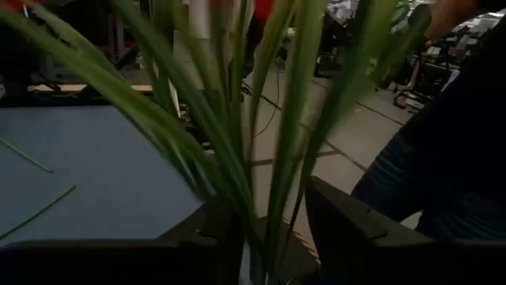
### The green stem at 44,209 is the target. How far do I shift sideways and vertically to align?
334 mm to the left, 170 mm down

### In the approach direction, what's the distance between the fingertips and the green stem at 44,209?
approximately 235 mm

